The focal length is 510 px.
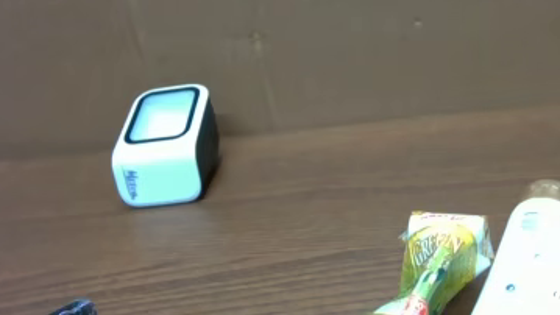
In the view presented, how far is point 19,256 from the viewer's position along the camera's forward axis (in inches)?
20.37

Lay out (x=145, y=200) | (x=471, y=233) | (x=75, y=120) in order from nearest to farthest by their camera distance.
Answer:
(x=471, y=233)
(x=145, y=200)
(x=75, y=120)

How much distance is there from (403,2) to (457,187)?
0.750 feet

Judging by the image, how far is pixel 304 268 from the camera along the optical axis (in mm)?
402

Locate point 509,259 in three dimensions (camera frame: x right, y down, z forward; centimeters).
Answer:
(14.4, 6.4, 30.3)

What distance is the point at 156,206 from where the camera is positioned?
0.55m

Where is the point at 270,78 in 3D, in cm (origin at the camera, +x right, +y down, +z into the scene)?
(-1.0, -9.8, 63.6)

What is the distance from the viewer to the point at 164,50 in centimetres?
64.9

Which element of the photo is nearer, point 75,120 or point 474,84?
point 474,84

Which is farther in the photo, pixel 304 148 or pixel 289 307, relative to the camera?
pixel 304 148

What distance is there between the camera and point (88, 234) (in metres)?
0.53

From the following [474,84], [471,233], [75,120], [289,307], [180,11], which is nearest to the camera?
[471,233]

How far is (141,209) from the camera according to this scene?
21.60 inches

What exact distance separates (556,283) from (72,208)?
49.4cm

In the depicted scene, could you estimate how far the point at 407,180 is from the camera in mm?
488

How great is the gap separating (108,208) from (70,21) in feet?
0.83

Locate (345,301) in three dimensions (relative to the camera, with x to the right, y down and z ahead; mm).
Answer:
(47, 102, 359)

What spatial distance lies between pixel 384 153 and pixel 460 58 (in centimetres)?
15.0

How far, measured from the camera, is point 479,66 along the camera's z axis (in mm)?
569

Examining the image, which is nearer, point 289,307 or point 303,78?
point 289,307

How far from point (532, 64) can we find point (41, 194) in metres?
0.60

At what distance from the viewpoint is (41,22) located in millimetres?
668

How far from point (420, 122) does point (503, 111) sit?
99mm
